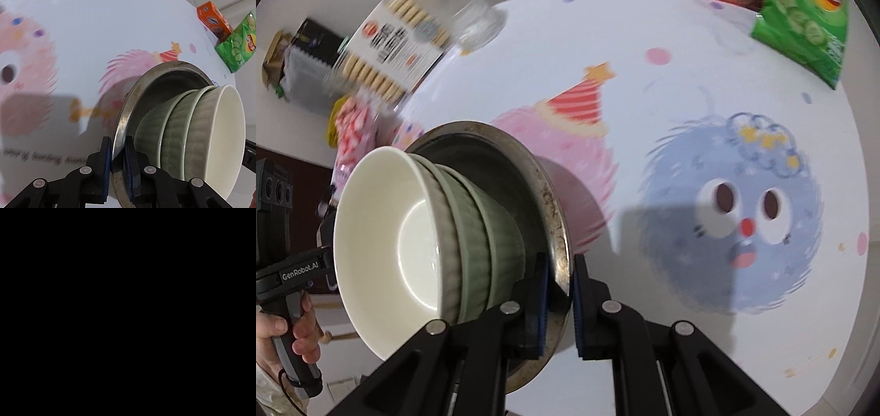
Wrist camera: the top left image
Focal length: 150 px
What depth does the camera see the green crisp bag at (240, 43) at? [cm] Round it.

32 cm.

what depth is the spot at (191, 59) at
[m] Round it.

0.29 m.

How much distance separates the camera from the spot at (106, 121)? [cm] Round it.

19 cm.

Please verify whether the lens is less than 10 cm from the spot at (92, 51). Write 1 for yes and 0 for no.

0

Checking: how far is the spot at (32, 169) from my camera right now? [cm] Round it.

13 cm.

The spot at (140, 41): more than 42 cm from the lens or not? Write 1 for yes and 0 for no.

0

